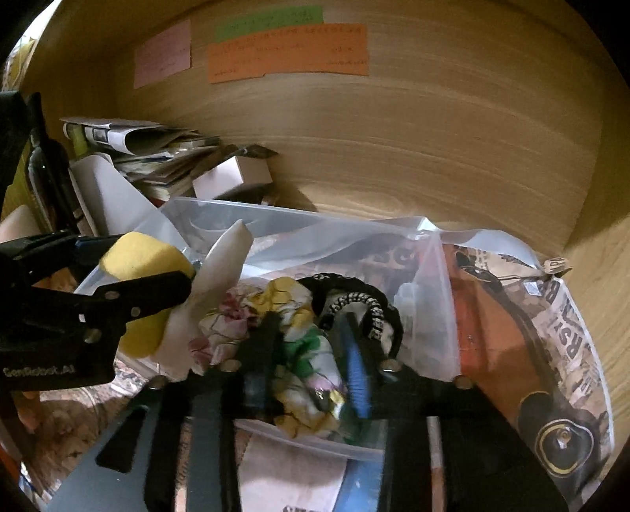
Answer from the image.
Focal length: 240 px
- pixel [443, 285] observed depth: 13 cm
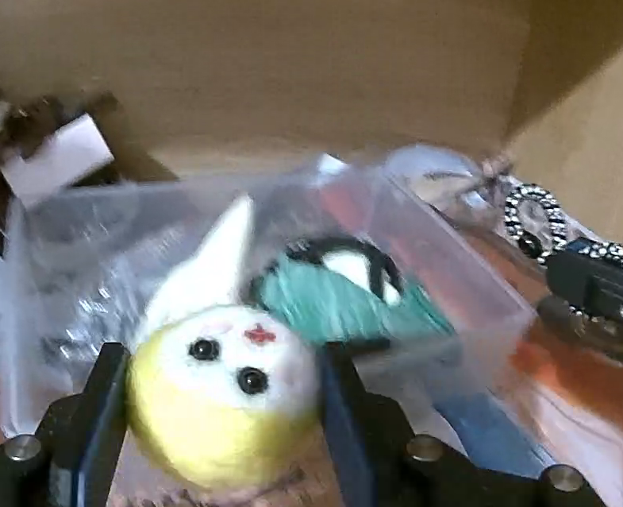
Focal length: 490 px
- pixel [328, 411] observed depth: 10 cm
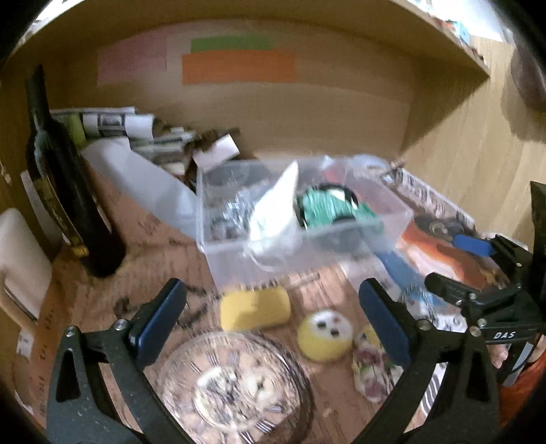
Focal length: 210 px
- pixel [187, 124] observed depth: 34 cm
